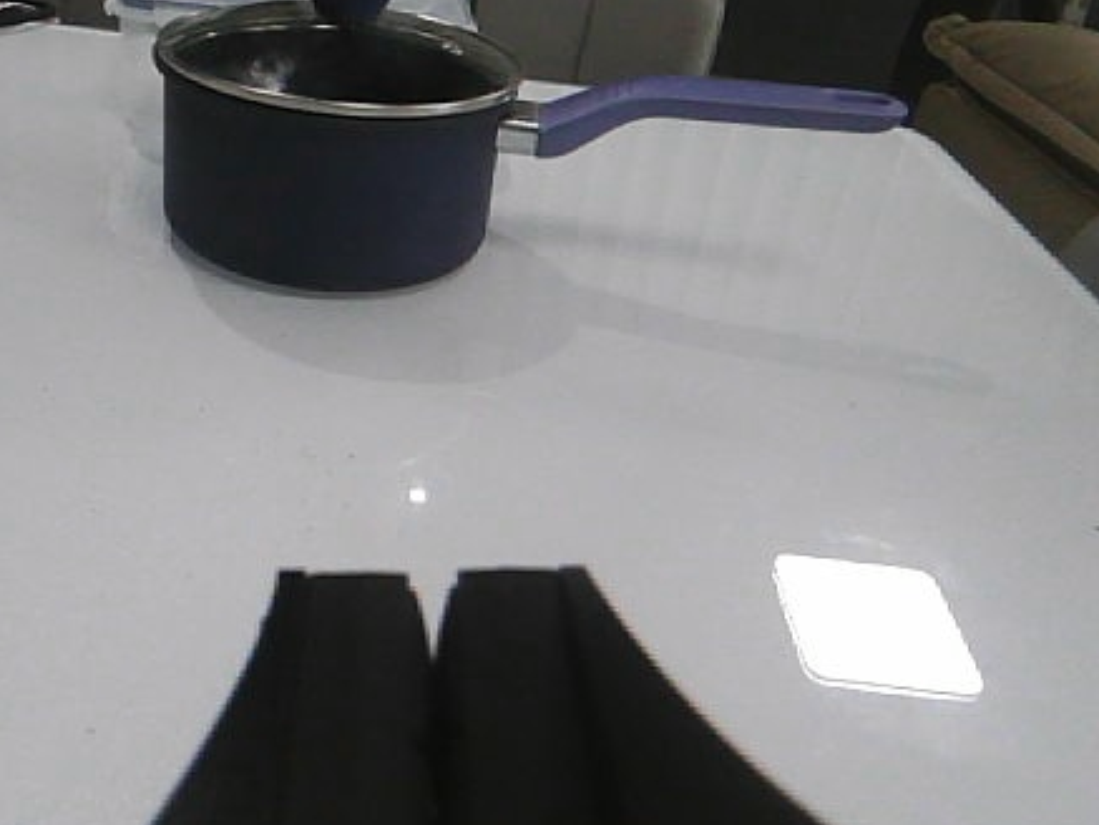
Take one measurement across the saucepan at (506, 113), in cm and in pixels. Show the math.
True size ≈ 33.9 cm
Edge pixels: (164, 113), (904, 113)
Size in pixels = 904 − 164 = 740 px
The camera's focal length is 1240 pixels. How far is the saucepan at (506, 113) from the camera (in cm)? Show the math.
Depth = focal length × true size / size in pixels = 1240 × 33.9 / 740 = 56.8 cm
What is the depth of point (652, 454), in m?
0.500
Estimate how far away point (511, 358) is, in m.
0.557
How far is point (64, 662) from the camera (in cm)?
36.5
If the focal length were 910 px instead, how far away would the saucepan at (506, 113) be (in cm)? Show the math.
Depth = focal length × true size / size in pixels = 910 × 33.9 / 740 = 41.7 cm
